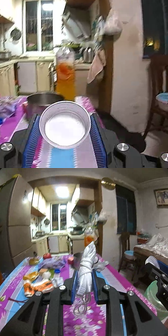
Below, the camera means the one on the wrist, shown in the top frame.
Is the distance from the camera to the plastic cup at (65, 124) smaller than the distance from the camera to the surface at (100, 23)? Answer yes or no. yes
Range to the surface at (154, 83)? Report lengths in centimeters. About 152.4 cm from the camera.
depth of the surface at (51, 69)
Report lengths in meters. The depth is 2.023 m.
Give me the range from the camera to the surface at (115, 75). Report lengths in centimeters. Roughly 155.1 cm.
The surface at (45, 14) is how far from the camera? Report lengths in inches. Roughly 133.7 in.
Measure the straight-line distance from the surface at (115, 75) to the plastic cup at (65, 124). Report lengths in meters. Looks like 1.476 m.
